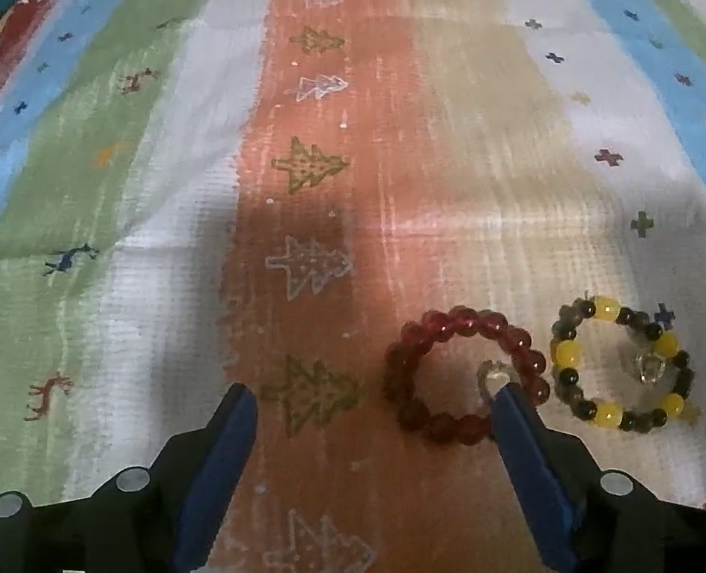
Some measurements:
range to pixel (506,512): 17 centimetres
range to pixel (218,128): 27 centimetres
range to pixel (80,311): 21 centimetres
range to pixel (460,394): 19 centimetres
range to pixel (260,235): 23 centimetres
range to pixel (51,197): 25 centimetres
